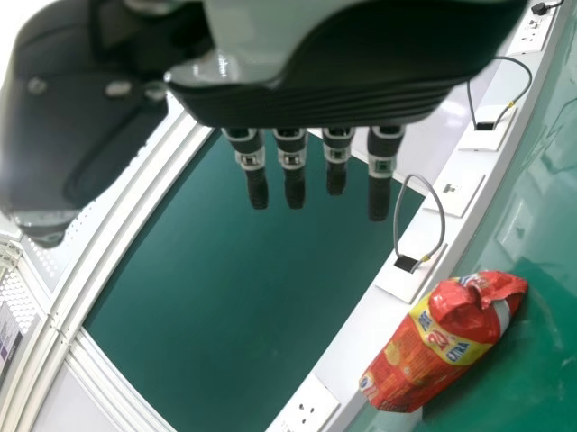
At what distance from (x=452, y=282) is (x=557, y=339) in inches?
2.67

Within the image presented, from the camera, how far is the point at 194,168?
2.303 ft

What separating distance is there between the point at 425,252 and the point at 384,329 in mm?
131

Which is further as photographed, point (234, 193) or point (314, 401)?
point (234, 193)

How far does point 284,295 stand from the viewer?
1.919ft

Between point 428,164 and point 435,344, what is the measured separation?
0.50 meters

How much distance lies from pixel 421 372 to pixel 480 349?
0.04m

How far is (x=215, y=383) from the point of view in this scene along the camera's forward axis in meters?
0.57

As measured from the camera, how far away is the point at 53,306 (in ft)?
2.22

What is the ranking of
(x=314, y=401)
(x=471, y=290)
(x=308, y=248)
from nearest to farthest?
1. (x=471, y=290)
2. (x=314, y=401)
3. (x=308, y=248)

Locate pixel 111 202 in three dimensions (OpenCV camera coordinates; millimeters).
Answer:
(-457, -34, 718)

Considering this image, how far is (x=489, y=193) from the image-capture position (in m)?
0.48

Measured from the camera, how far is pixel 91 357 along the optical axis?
638 mm

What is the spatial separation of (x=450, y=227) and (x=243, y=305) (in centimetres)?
37.7

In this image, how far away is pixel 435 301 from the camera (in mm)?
175

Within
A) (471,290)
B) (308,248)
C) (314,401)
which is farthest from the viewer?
(308,248)

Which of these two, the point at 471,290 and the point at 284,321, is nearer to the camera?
the point at 471,290

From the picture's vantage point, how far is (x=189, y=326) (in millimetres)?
606

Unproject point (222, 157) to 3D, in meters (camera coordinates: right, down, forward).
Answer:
(-0.179, -0.123, 0.693)

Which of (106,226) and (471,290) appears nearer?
(471,290)

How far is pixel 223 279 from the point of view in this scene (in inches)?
24.29

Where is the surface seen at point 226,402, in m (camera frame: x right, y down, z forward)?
(-0.146, 0.337, 0.552)

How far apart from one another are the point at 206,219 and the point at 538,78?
694 millimetres
